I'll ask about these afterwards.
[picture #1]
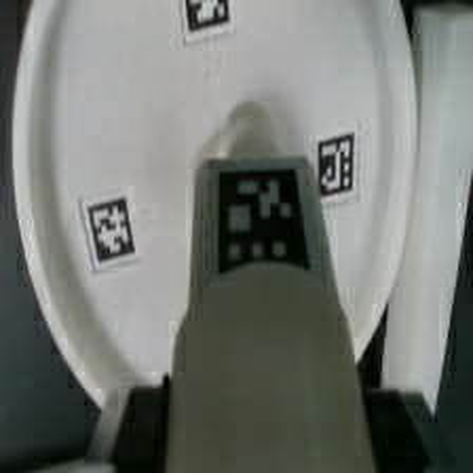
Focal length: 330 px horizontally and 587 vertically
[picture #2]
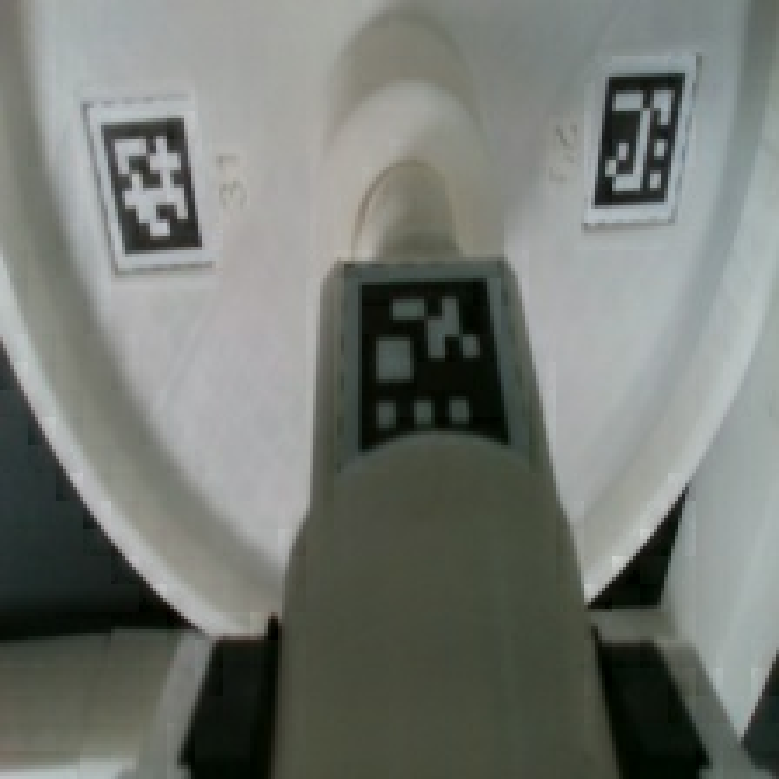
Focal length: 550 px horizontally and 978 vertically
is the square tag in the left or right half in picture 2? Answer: Right
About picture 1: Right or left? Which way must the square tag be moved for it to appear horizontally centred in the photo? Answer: Right
